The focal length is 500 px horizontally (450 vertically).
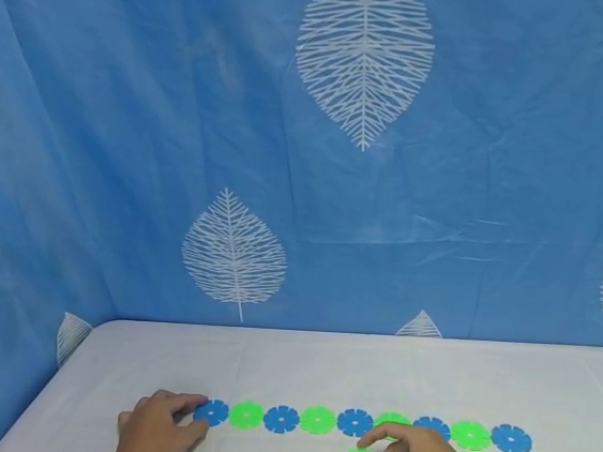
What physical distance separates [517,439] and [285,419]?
29.4 centimetres

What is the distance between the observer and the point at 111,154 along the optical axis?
711 millimetres

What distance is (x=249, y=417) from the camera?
2.188 feet

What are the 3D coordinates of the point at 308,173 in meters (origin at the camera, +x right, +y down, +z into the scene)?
(0.009, -0.080, 0.706)

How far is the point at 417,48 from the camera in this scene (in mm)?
622

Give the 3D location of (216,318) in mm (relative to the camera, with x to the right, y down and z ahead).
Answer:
(-146, 175, 848)

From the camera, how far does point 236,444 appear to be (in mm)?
624

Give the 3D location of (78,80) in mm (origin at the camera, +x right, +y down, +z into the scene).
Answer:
(-292, -211, 658)

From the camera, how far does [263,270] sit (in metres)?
0.791

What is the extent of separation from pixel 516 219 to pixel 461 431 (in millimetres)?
327

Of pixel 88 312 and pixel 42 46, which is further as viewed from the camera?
pixel 88 312

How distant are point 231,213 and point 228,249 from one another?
0.224 ft

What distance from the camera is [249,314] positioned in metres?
0.843

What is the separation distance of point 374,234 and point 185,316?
0.363 meters

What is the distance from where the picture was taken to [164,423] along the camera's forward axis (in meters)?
0.600

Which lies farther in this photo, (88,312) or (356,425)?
(88,312)

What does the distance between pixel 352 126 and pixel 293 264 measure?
0.254 metres

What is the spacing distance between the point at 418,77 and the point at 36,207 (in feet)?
1.827

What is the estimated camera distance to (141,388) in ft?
2.399

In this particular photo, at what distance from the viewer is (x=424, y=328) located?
821 millimetres
